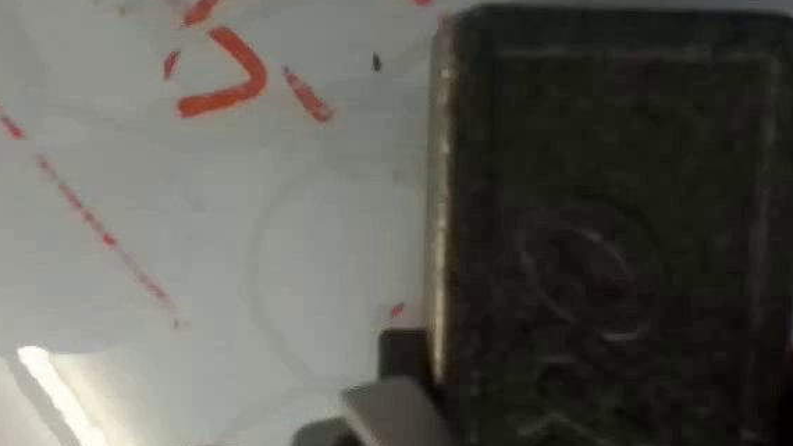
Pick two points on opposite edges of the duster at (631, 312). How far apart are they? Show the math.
True size ≈ 5.0 cm
Edges: (426, 300), (790, 322)
Size in pixels = √((790 - 426)² + (322 - 300)²) = 365 px
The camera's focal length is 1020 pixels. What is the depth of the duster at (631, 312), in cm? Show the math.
Distance = focal length · true size / size in pixels = 1020 · 5.0 / 365 = 14.0 cm
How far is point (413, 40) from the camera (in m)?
0.175
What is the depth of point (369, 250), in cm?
18.0
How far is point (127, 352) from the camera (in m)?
0.190
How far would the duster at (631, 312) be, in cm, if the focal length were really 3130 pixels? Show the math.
Distance = focal length · true size / size in pixels = 3130 · 5.0 / 365 = 42.9 cm
